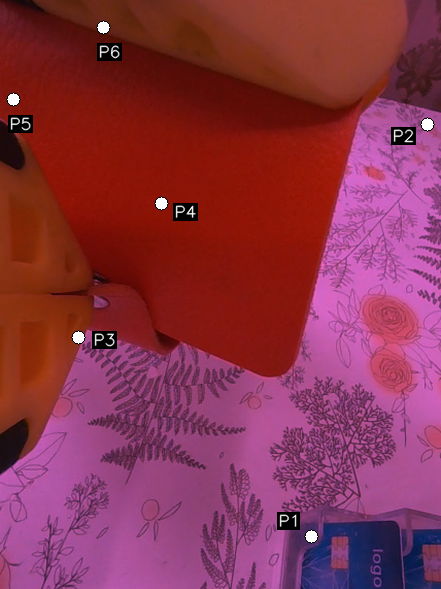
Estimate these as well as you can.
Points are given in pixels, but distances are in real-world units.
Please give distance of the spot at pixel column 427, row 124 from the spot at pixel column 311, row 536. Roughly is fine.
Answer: Roughly 0.47 meters.
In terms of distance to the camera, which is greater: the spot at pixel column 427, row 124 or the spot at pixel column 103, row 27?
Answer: The spot at pixel column 427, row 124.
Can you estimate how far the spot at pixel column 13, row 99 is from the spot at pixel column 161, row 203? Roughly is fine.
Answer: Roughly 0.04 meters.
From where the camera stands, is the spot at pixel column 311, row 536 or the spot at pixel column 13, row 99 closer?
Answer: The spot at pixel column 13, row 99.
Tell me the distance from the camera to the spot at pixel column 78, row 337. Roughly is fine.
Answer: Roughly 0.08 meters.
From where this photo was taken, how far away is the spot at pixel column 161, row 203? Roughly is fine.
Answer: Roughly 0.08 meters.
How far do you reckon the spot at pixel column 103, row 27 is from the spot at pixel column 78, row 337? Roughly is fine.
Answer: Roughly 0.06 meters.
